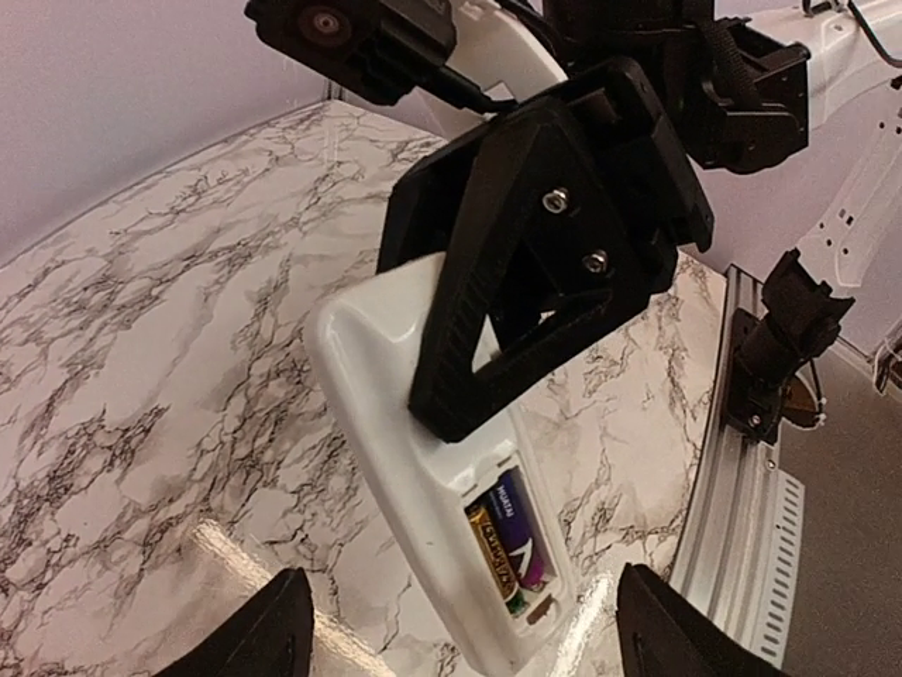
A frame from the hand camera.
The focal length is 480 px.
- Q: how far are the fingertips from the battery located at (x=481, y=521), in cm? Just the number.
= 3
